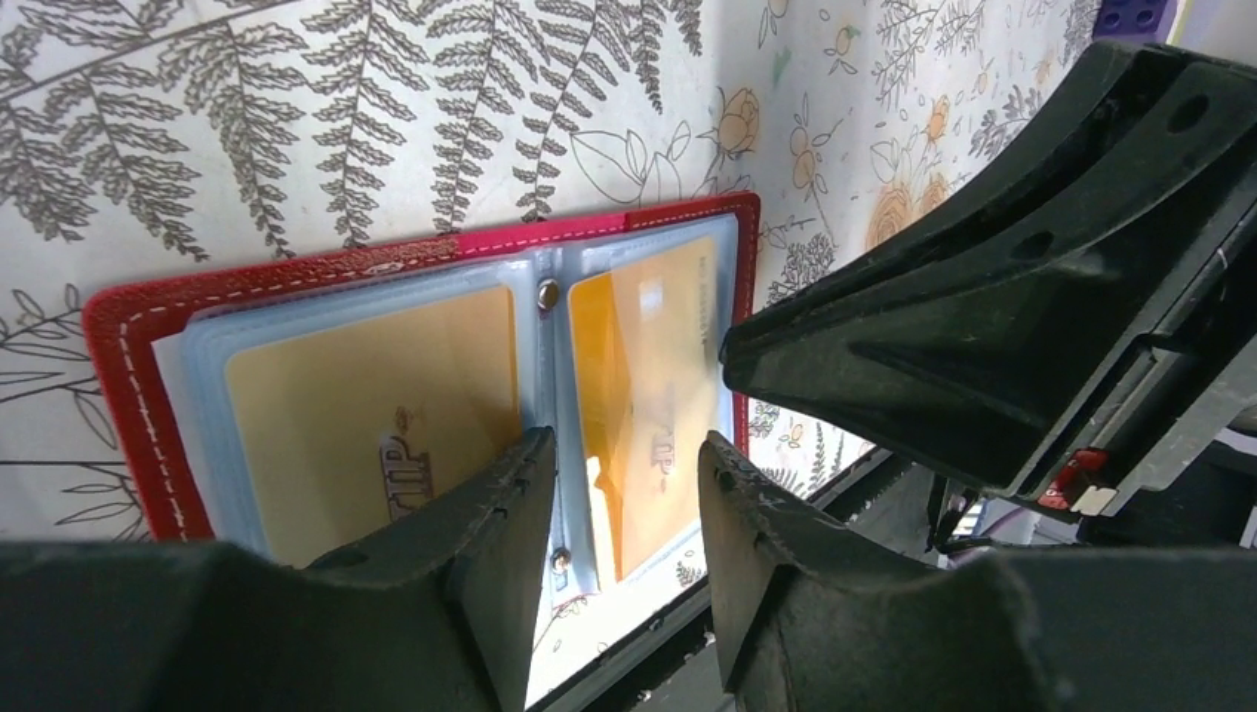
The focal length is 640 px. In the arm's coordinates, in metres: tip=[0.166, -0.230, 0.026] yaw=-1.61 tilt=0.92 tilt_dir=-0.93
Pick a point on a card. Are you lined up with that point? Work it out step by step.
Card: at (377, 399)
Where the gripper would land if lowered straight down: (588, 427)
Gap right in the picture ≈ -0.049 m
Gap up in the picture ≈ 0.021 m
Picture right, in the arm's axes = (cos(yaw), sin(yaw)) = (cos(-1.61), sin(-1.61)) = (-0.039, -0.999)
Picture up, in the arm's axes = (-sin(yaw), cos(yaw)) = (0.999, -0.039)
Move = gap right × picture right + gap up × picture up = -0.049 × (-0.039, -0.999) + 0.021 × (0.999, -0.039) = (0.023, 0.048) m
Target = tip + move = (0.166, -0.230) + (0.023, 0.048) = (0.189, -0.182) m
Length of the move = √(0.023² + 0.048²) = 0.053 m
Lined up (within 0.02 m)? 0.053 ≥ 0.02, so no
